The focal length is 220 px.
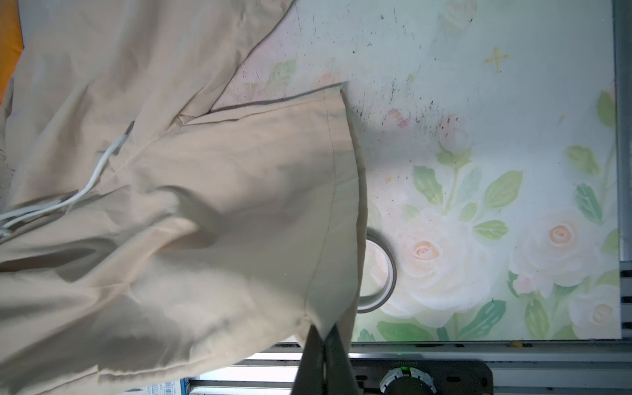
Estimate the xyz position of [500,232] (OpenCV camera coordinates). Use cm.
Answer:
(20.9, 3.2, 25.8)

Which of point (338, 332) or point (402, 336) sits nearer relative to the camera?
point (338, 332)

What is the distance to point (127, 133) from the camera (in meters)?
0.307

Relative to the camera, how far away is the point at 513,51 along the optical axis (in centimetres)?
25.0

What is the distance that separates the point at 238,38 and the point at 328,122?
15.5cm

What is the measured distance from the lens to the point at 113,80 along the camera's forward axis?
11.66 inches

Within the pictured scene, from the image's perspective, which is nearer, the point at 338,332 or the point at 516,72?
the point at 338,332

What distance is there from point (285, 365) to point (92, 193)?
0.351 m

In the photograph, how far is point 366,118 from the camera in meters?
0.277

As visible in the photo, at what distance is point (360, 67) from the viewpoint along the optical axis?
10.84 inches

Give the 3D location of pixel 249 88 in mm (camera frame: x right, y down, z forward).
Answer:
(-93, -143, 296)

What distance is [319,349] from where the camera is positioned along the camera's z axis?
0.077 meters

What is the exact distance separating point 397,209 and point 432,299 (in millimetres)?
110

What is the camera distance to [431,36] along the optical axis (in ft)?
0.861

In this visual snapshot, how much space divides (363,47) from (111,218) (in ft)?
1.273

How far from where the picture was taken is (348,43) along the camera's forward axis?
0.906 feet
